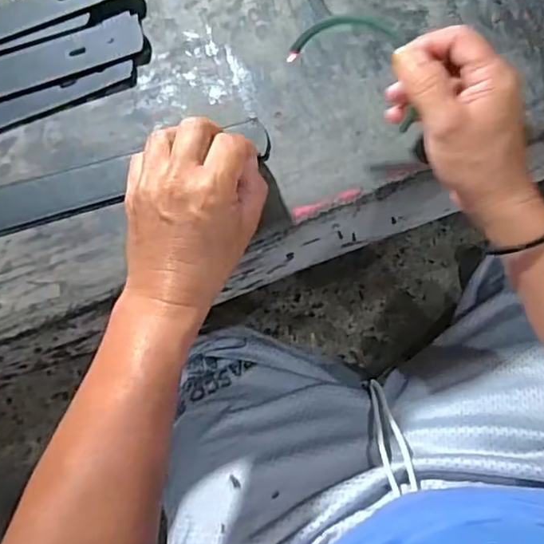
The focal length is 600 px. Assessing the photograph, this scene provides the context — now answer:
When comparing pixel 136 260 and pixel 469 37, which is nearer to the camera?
pixel 469 37

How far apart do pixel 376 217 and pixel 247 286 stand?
4.47 inches

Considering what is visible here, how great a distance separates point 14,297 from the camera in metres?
0.454

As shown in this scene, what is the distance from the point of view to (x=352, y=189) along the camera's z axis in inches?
16.73

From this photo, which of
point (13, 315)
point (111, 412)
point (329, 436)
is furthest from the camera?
point (329, 436)

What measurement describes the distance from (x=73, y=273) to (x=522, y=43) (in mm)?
375

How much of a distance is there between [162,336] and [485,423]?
0.277 m

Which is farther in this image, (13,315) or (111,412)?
(13,315)

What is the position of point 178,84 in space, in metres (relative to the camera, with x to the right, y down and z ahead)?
(-0.073, -0.148, 0.468)

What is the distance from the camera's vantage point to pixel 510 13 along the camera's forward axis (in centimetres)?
42.8

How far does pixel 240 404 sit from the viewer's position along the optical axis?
1.955 feet

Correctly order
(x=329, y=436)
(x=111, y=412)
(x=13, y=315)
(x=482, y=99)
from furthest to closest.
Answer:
(x=329, y=436) > (x=13, y=315) > (x=111, y=412) > (x=482, y=99)

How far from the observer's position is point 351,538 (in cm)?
45.5

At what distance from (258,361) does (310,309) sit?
21.70 inches

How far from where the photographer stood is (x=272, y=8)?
0.468 metres

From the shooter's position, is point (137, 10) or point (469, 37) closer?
point (469, 37)

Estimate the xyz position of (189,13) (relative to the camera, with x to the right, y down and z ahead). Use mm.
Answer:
(-68, -213, 479)

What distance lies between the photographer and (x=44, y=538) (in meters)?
0.346

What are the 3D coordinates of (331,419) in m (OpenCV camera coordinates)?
(0.055, 0.125, 0.549)

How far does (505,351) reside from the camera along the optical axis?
53.5 cm

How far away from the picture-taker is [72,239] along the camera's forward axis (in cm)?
45.6

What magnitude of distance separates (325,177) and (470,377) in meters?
0.237

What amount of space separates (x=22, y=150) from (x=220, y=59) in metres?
0.163
